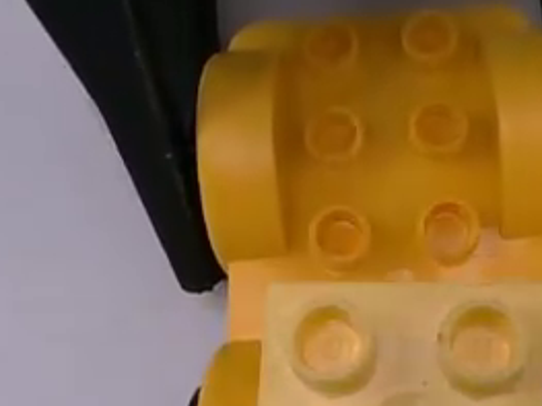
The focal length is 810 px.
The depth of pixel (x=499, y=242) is 118 mm.
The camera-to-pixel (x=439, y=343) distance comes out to 86 mm.
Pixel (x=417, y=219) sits 121 mm from the camera.
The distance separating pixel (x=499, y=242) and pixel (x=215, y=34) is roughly 65 mm.
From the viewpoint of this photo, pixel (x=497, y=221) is 119 mm away.
